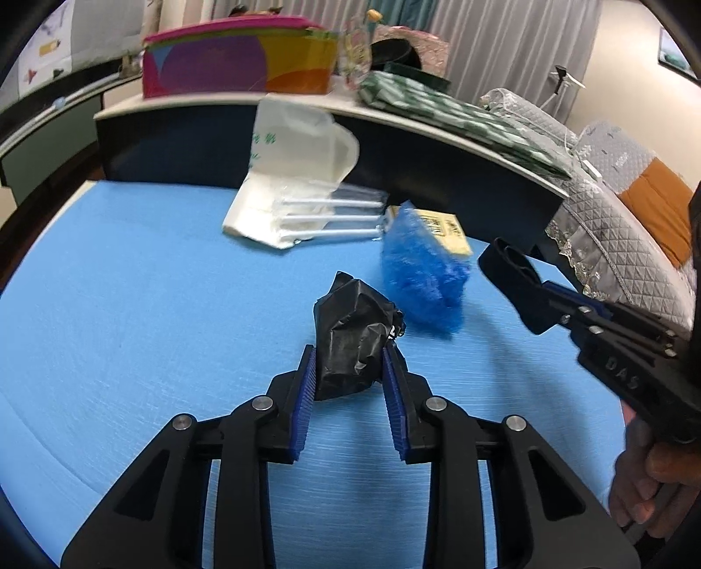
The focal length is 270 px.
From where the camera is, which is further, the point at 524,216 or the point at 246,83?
the point at 524,216

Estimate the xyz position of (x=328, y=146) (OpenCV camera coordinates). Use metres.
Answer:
(-0.019, -0.118, 0.208)

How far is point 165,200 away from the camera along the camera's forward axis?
0.731 feet

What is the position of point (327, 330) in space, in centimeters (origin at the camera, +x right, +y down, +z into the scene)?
(-1.0, 1.9, 11.6)

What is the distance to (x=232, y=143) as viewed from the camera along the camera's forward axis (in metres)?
0.21

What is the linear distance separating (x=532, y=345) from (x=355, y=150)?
0.23 m

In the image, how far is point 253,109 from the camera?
0.19 metres

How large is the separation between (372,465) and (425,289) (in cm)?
10.8

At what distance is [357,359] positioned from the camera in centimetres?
11.1

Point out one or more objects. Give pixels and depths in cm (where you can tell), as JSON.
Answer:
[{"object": "colourful box", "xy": [237, 57]}, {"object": "blue mat", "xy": [132, 315], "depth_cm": 14.1}, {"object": "crumpled black plastic bag", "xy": [351, 337], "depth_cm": 11.6}, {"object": "crumpled blue plastic bag", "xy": [421, 272], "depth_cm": 16.4}]

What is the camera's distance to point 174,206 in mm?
219

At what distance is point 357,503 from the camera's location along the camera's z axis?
10.6 centimetres

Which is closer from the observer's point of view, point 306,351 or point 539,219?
point 306,351

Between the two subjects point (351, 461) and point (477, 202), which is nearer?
point (351, 461)

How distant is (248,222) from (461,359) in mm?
194

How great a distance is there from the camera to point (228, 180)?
245 mm

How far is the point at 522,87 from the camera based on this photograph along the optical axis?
1336mm

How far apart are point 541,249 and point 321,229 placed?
0.98 m
